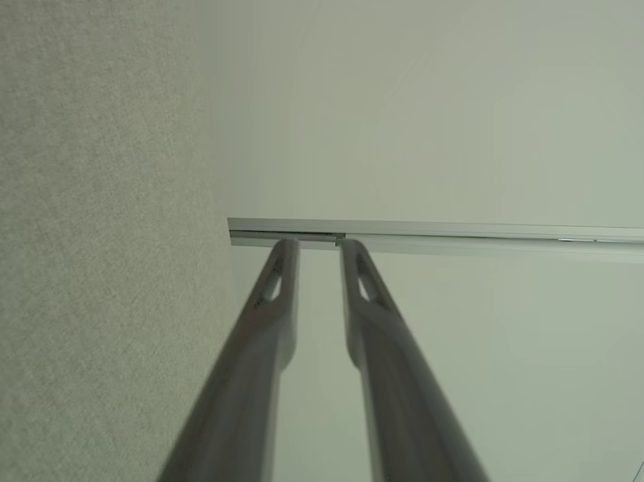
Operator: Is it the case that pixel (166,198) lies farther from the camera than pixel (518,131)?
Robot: no
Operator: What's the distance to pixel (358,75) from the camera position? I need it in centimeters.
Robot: approximately 63.5 cm
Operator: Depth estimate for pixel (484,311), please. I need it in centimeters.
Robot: approximately 82.6 cm
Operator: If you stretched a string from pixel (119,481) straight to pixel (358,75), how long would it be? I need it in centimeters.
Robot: approximately 60.4 cm
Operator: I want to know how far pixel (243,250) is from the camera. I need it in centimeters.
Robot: approximately 81.5 cm
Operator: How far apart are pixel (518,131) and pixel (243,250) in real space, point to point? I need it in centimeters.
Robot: approximately 56.0 cm
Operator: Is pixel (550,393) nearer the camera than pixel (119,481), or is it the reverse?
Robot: pixel (119,481)
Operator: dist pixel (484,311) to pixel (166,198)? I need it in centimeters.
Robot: approximately 73.2 cm
